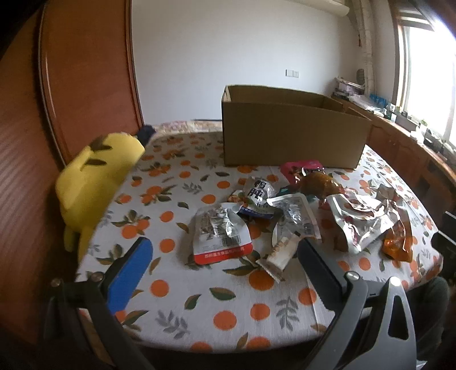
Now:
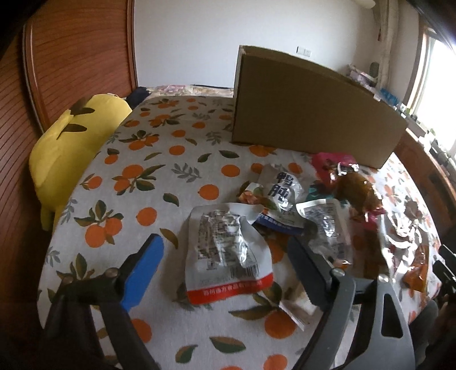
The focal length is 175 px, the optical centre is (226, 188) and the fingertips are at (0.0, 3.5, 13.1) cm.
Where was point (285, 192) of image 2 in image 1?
[259, 192]
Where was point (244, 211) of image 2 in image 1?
[231, 206]
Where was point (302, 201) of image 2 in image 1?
[272, 197]
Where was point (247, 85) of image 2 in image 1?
[229, 125]
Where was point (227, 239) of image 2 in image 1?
[218, 221]
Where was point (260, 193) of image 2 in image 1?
[242, 195]
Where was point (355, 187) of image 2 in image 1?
[315, 181]
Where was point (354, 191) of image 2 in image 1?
[315, 185]
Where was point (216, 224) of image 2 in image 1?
[212, 214]
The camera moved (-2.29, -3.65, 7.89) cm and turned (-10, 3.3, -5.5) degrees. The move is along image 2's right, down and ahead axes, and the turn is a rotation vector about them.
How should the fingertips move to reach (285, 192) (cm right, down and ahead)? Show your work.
Same point in image 1: (259, 192)
Lens distortion: small
Corrected for the turn = (259, 192) rotated by (10, -3.3, 5.5) degrees = (250, 164)
Disparity in x = 250 - 285 = -35 px
Pixels from centre = 250 - 226 = 24 px
Depth = (focal length * move right - pixels from centre * move ahead) / disparity = (175 * (-2.29) - 24 * 7.89) / (-35) = (-400.75 - 189.36) / (-35) = -590.11 / (-35) = 16.9 cm
Right of the camera ~ 5.9 cm
Down from the camera ~ 0.3 cm
Offset = (right, down, depth) - fingertips = (5.9, 0.3, 16.9) - (0.0, 3.5, 13.1) = (5.9, -3.2, 3.8) cm
Between the fingers? no
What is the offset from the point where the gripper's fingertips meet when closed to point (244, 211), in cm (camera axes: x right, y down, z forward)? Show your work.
Same point in image 1: (231, 206)
Lens distortion: small
Corrected for the turn = (231, 206) rotated by (10, -3.3, 5.5) degrees = (221, 175)
Disparity in y = 175 - 211 = -36 px
Pixels from centre = 175 - 188 = -13 px
Depth = (focal length * move down - pixels from centre * move ahead) / disparity = (175 * (-3.65) - (-13) * 7.89) / (-36) = (-638.75 - (-102.57)) / (-36) = -536.18 / (-36) = 14.9 cm
Right of the camera = (x - centre x) * depth / focal length = (244 - 226) * 14.9 / 175 = 1.5 cm
Down from the camera = (y - centre y) * depth / focal length = (211 - 188) * 14.9 / 175 = 2.0 cm
Offset = (right, down, depth) - fingertips = (1.5, 2.0, 14.9) - (0.0, 3.5, 13.1) = (1.5, -1.5, 1.8) cm
Between the fingers? no
